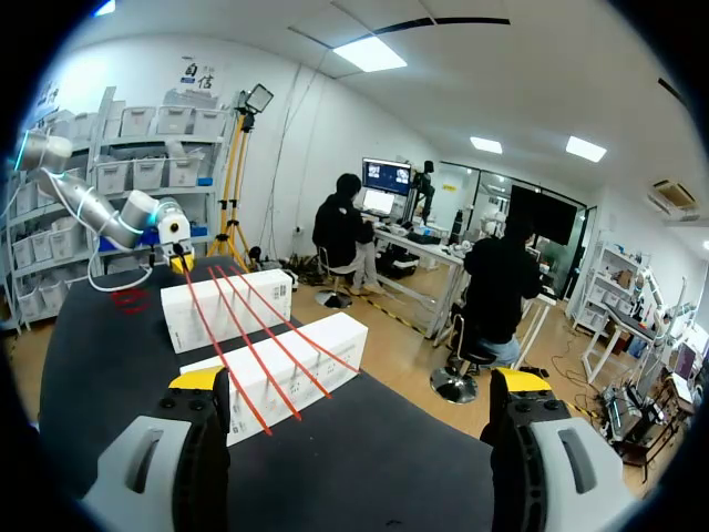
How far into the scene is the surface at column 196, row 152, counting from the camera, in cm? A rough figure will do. 124cm.
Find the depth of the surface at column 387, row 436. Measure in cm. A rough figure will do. Its depth is about 28cm.
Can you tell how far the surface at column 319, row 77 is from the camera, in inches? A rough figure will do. The surface at column 319, row 77 sits about 89in away.
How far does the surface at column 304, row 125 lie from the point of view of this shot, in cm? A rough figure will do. It's 247cm away.
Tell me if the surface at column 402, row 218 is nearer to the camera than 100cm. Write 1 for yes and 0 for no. 0
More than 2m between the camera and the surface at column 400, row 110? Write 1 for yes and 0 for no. 1
